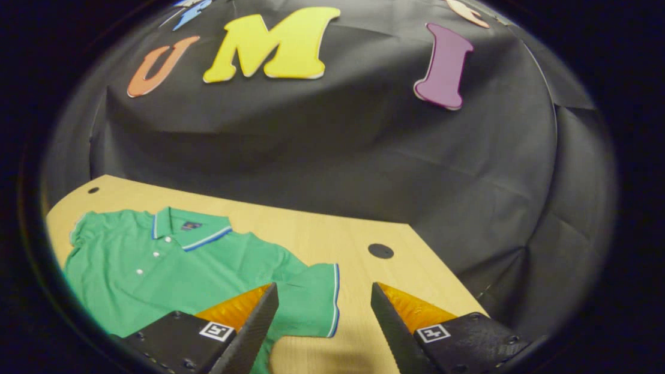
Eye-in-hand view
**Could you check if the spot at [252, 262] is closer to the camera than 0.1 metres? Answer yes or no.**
No

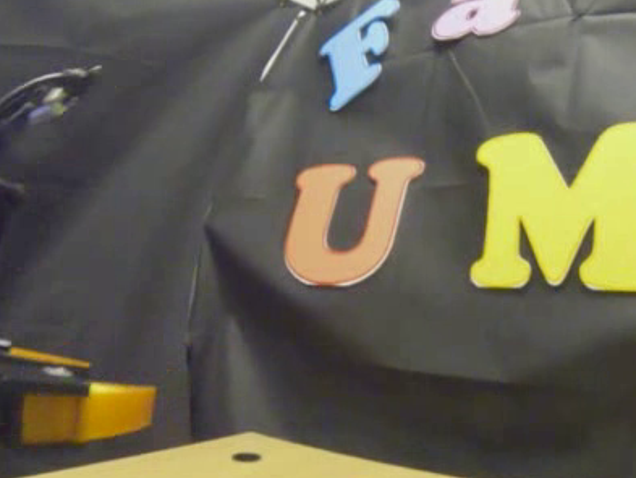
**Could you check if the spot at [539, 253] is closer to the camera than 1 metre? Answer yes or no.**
Yes

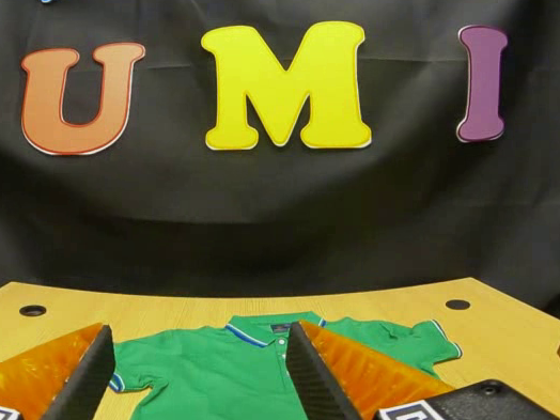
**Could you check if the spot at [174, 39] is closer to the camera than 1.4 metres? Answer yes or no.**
Yes

